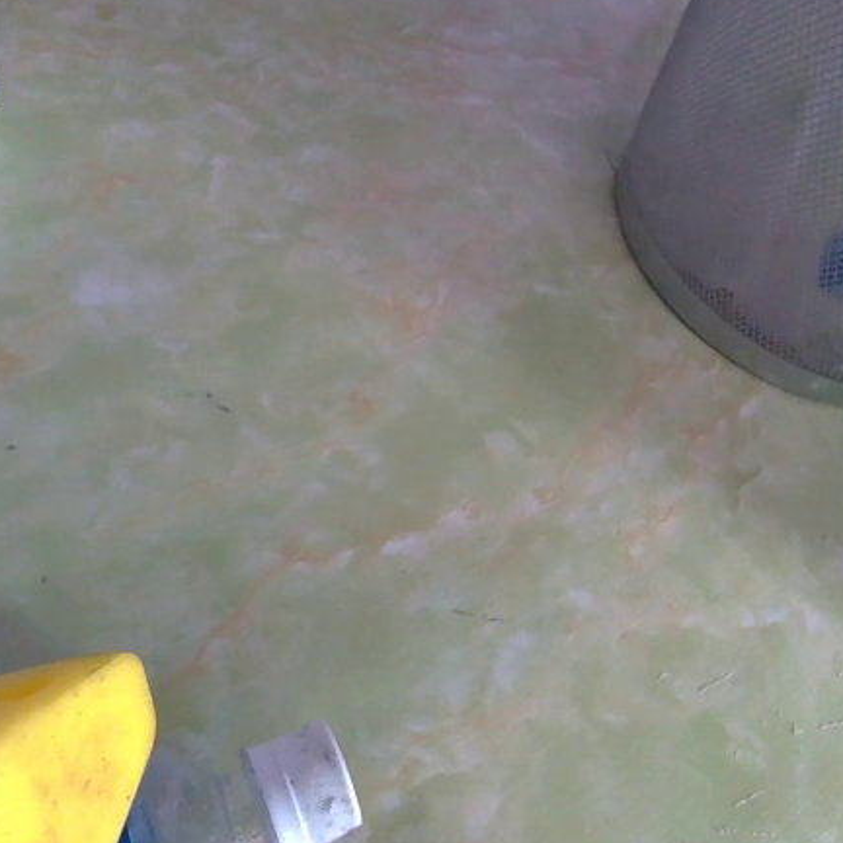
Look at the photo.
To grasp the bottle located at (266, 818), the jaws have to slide left.
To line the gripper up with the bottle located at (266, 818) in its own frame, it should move 6.0 centimeters left and 9.7 centimeters down.
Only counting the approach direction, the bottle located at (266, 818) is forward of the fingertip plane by 3.8 centimeters.
